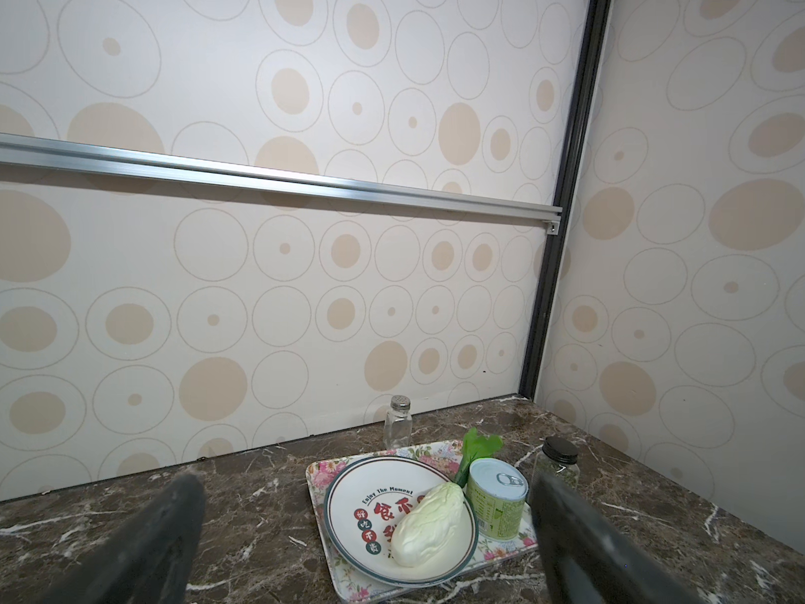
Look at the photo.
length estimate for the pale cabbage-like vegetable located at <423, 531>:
12.1cm
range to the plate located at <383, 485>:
50.0cm
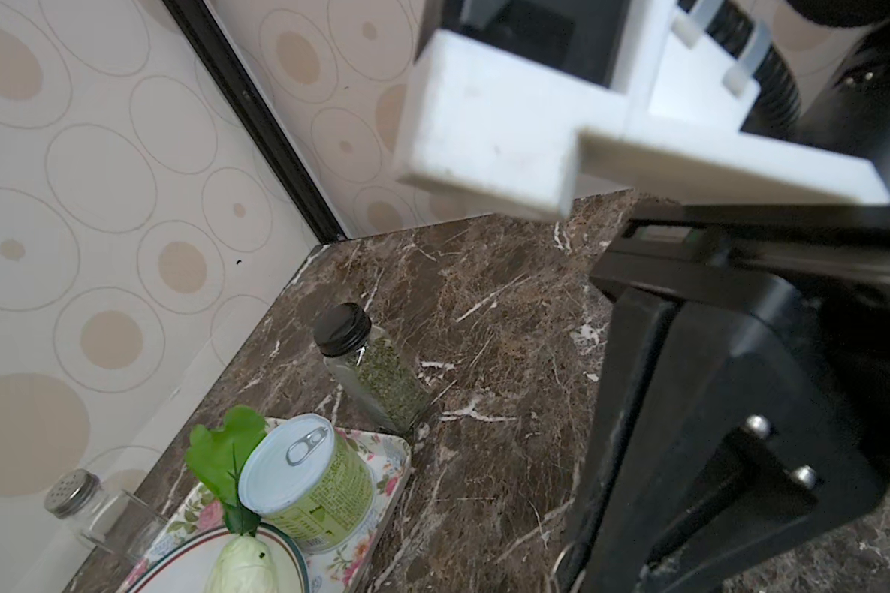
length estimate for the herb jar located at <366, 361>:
11.3cm
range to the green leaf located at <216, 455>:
34.9cm
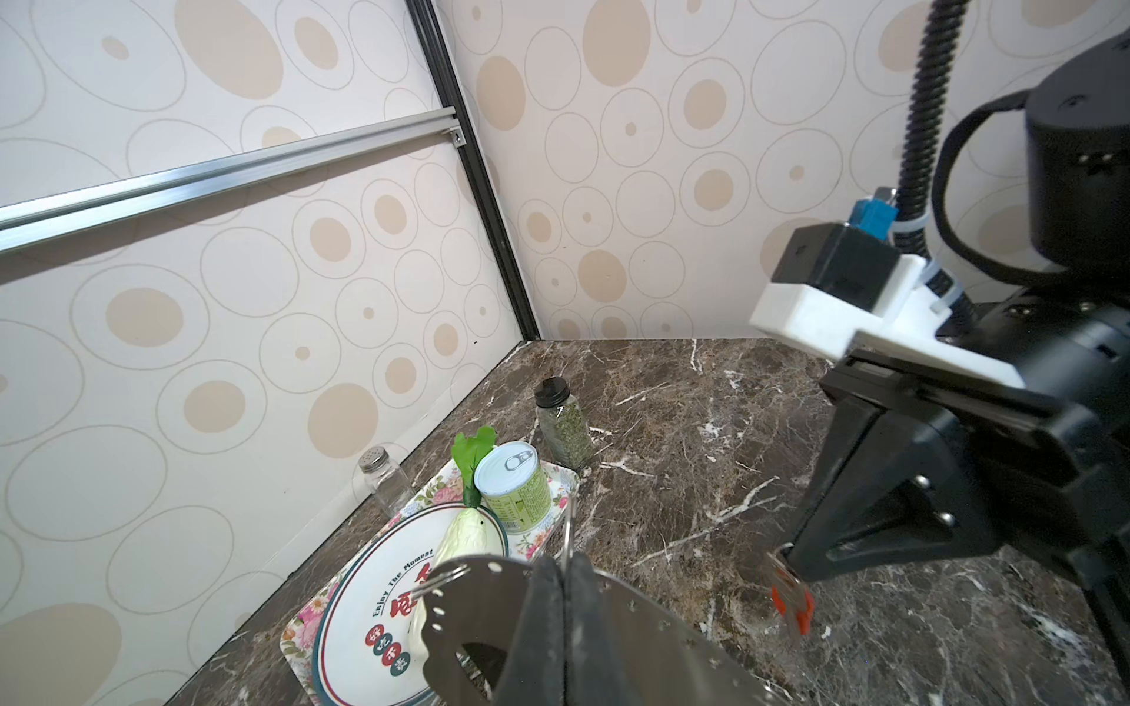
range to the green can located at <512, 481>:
42.1cm
